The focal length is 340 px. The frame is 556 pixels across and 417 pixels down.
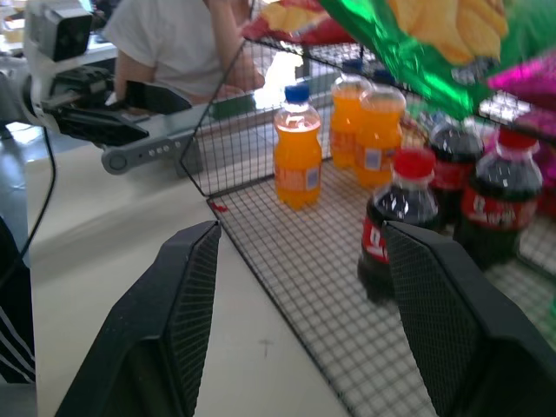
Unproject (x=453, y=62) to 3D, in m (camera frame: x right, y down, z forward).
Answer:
(0.102, -0.082, 0.193)

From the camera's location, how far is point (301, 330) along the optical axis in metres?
0.32

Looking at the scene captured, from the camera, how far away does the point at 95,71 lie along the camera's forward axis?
1.137 ft

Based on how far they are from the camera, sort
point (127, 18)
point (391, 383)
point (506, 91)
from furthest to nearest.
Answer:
point (127, 18) → point (391, 383) → point (506, 91)

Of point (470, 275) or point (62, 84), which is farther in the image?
point (62, 84)

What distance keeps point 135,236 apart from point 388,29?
1.235ft

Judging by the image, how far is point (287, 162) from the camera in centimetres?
42.6

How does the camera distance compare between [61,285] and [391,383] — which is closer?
[391,383]

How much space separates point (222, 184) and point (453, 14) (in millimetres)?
385

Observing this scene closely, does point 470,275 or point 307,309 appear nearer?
point 470,275

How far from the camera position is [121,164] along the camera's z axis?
48.2 cm

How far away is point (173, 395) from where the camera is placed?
62 mm

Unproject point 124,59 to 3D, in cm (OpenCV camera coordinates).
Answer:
(-39.9, -39.1, 90.1)

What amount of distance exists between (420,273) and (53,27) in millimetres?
350

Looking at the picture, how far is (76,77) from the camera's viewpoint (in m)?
0.33

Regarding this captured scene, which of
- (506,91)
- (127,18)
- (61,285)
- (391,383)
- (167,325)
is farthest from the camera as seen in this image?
(127,18)

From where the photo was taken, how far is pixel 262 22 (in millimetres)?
358

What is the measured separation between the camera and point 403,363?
29.0cm

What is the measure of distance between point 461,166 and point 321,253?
0.578ft

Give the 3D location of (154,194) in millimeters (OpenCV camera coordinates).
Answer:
(-184, -19, 520)

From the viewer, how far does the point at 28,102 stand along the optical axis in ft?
1.10

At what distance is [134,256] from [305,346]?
23.5 centimetres

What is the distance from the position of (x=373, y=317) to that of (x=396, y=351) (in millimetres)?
38
